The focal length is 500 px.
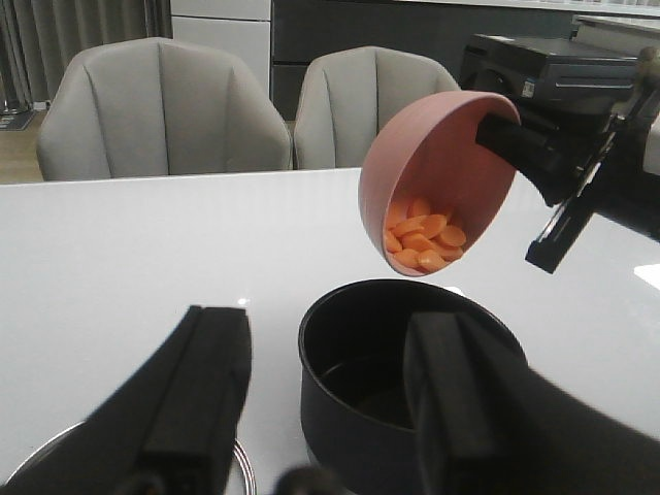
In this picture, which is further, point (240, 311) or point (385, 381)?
point (385, 381)

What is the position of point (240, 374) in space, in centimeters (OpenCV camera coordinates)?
(-1.7, 2.9, 9.7)

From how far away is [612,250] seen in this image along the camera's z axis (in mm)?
728

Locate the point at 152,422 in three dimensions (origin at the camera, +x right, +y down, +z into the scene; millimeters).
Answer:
(-26, 29, 74)

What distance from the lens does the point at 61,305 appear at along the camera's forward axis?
535 mm

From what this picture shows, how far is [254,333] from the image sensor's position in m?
0.51

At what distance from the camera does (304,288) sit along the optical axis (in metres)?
0.59

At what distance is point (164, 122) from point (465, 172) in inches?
34.48

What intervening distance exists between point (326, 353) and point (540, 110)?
0.26 meters

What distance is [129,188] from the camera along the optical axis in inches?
31.49

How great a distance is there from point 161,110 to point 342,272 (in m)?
0.68

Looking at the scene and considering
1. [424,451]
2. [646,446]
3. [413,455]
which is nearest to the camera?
[646,446]

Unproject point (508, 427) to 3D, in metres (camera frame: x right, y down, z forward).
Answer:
(0.028, 0.031, 0.079)

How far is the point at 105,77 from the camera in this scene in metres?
1.03

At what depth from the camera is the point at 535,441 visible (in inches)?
2.82

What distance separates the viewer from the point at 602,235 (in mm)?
767

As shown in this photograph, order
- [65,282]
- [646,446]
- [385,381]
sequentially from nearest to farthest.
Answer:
[646,446], [385,381], [65,282]

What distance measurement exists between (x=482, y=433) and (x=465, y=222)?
0.33 meters

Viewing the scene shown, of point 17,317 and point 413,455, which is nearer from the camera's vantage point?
point 413,455

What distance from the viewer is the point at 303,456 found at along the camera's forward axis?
1.260 feet

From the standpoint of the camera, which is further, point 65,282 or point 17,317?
point 65,282

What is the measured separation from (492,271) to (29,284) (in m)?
0.55
